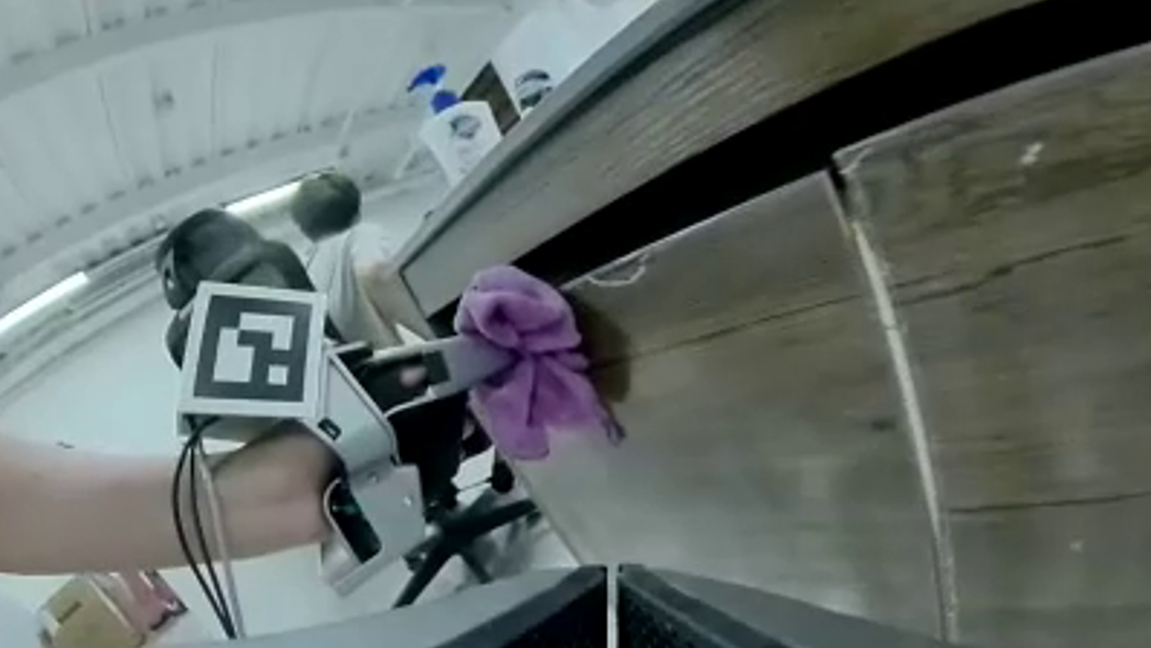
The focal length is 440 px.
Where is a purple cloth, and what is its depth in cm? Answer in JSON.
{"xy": [545, 394], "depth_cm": 30.1}
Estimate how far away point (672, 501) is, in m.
0.332
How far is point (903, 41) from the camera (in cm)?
12.0
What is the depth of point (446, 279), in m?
0.353
